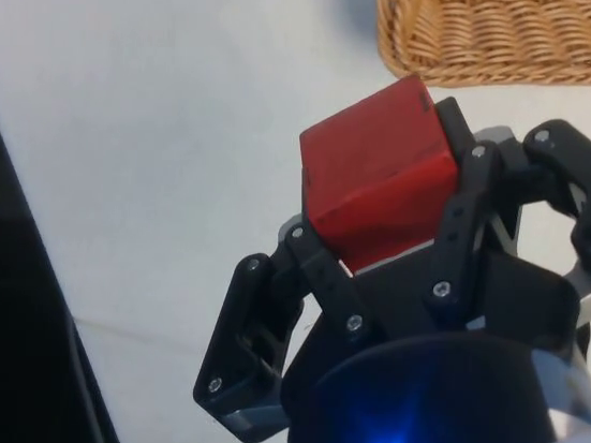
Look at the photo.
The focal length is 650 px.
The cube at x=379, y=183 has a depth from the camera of 6.9 in.
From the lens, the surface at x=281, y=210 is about 21.8 in away.
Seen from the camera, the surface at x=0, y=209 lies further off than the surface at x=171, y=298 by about 39.1 in.
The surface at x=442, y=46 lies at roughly 15.7 in from the camera.
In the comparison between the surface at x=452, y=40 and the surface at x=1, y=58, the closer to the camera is the surface at x=452, y=40.
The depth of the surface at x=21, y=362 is 40.4 in.
